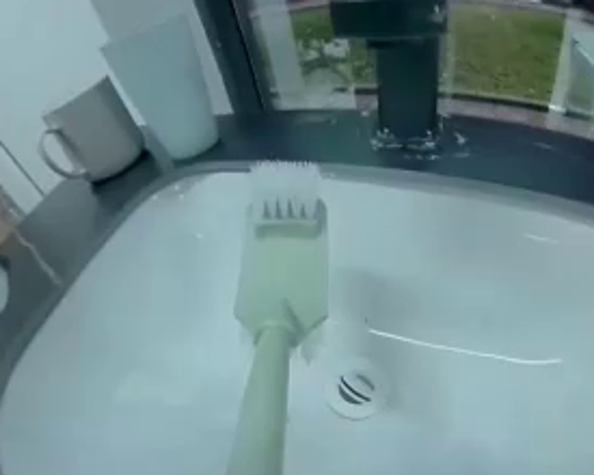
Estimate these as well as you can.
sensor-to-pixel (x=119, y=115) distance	13.5 in
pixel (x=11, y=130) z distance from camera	43.3 in
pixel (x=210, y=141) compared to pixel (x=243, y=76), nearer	pixel (x=210, y=141)
